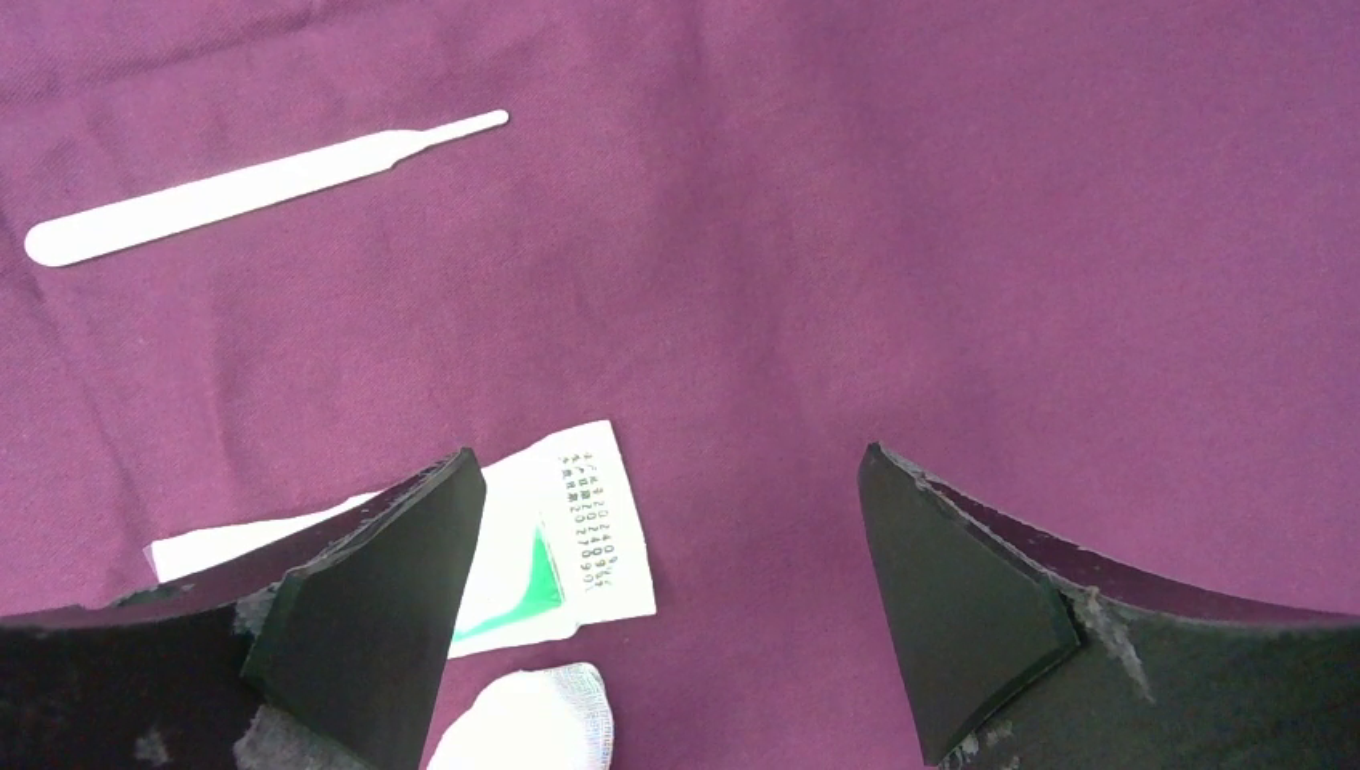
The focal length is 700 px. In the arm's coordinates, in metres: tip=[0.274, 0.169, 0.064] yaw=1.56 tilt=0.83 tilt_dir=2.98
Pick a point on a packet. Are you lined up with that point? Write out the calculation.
Packet: at (595, 546)
Spot straight below the gripper: (639, 432)
Gap right in the picture ≈ -0.013 m
Gap up in the picture ≈ -0.033 m
Picture right, in the arm's axes = (cos(yaw), sin(yaw)) = (cos(1.56), sin(1.56)) = (0.011, 1.000)
Picture up, in the arm's axes = (-sin(yaw), cos(yaw)) = (-1.000, 0.011)
Move = gap right × picture right + gap up × picture up = -0.013 × (0.011, 1.000) + (-0.033) × (-1.000, 0.011) = (0.033, -0.013) m
New position = tip + move = (0.274, 0.169) + (0.033, -0.013) = (0.307, 0.156) m
Length of the move = √(0.033² + (-0.013)²) = 0.035 m
Lined up (within 0.02 m)? 0.035 ≥ 0.02, so no
